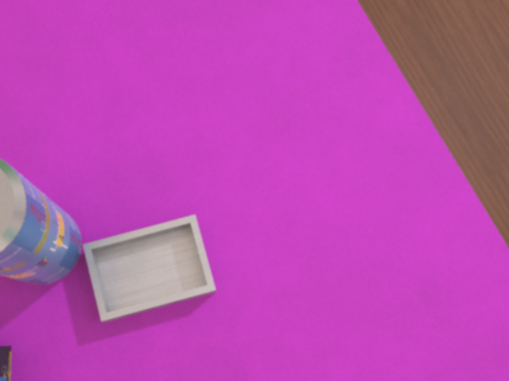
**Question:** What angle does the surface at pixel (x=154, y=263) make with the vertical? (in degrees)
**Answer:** 90

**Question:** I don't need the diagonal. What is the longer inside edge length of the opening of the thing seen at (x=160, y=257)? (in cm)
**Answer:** 6.6

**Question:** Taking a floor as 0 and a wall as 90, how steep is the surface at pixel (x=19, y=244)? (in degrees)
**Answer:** 90

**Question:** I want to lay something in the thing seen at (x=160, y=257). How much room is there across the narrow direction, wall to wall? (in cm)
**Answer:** 4.2

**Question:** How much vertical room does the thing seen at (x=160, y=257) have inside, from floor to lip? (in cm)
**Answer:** 1.5

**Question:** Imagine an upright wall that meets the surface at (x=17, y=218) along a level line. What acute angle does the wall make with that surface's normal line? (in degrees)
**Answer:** 45

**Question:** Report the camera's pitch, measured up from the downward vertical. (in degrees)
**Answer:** 14

